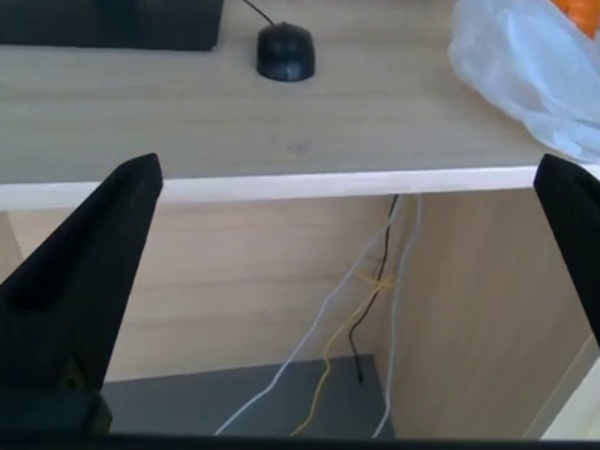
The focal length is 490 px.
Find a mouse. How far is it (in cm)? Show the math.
Location: (284, 42)
Edge pixels: (258, 52), (314, 52)
Apparent span = 314 - 258 = 56 px
Actual span ≈ 5.0 cm
Depth = focal length · actual span / apparent span = 490 · 5.0 / 56 = 43.8 cm
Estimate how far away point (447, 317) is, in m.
0.859
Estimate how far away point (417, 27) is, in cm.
57.5
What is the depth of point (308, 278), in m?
1.082
